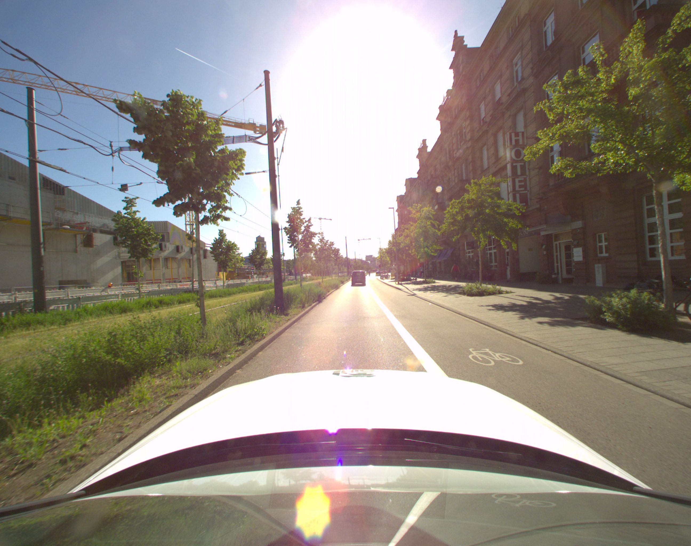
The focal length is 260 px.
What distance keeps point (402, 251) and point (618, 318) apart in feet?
95.0

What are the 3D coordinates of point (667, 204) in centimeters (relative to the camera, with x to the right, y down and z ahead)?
(1202, -250, 981)

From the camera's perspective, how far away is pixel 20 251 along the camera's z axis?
22.9 metres

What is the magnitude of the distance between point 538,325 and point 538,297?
5.15 m

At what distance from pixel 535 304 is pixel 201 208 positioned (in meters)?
10.6

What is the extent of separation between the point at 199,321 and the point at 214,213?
2.49 metres

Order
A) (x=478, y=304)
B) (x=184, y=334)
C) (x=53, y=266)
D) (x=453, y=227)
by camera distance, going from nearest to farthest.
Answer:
(x=184, y=334) < (x=478, y=304) < (x=453, y=227) < (x=53, y=266)

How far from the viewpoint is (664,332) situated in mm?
5127

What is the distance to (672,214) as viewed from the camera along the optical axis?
9556mm

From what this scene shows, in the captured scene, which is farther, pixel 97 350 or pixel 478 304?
pixel 478 304

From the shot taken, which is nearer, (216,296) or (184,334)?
(184,334)

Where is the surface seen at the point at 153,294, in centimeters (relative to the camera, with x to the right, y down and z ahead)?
(-1353, 158, 1780)

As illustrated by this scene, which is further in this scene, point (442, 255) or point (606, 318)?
point (442, 255)

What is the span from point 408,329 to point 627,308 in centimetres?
463

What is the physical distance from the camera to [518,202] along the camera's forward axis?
42.7 feet

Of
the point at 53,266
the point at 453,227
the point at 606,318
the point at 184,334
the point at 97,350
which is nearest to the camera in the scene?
the point at 97,350

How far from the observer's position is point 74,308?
41.9 feet

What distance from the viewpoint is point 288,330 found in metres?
7.01

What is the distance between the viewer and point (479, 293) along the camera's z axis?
12810 millimetres

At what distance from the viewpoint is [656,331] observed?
5.18 meters

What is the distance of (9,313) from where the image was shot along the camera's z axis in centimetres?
1035

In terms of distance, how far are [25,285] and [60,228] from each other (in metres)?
5.63

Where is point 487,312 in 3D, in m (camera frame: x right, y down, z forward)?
(4.51, 1.33, 8.46)
